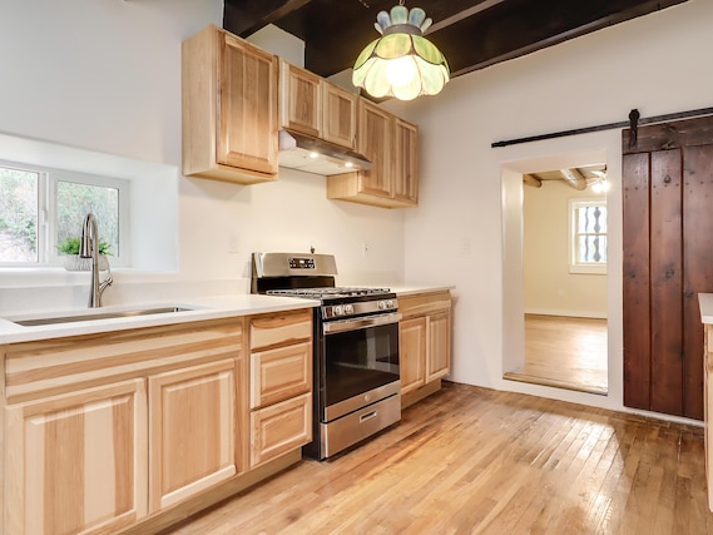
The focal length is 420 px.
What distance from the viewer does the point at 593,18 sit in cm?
254

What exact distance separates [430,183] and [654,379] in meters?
2.37

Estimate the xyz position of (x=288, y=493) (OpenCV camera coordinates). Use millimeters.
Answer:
(-324, 1086, 2051)

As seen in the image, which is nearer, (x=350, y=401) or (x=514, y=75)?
(x=350, y=401)

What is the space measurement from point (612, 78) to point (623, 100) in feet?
0.65

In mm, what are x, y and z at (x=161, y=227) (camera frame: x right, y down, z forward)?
(-1119, -230, 2460)

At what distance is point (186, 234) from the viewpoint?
2.46 m

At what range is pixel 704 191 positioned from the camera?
8.94 ft

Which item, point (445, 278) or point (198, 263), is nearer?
point (198, 263)

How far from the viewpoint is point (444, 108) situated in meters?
3.94

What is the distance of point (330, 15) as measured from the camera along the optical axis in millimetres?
2993

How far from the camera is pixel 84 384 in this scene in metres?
1.48

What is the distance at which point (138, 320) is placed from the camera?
1.58 metres

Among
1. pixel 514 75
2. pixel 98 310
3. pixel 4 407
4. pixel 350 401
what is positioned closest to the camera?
pixel 4 407

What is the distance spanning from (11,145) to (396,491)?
240 centimetres

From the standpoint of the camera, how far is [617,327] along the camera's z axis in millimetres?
3093

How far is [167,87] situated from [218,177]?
0.54 m

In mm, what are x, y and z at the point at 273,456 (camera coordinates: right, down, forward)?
(-410, 943, 2125)

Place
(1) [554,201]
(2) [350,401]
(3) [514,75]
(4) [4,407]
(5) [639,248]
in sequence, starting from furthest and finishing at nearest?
(1) [554,201] > (3) [514,75] > (5) [639,248] > (2) [350,401] > (4) [4,407]

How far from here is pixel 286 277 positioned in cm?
295

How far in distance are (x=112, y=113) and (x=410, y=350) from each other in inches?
92.9

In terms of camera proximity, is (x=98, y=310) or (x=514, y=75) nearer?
(x=98, y=310)

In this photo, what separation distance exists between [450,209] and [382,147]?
37.1 inches
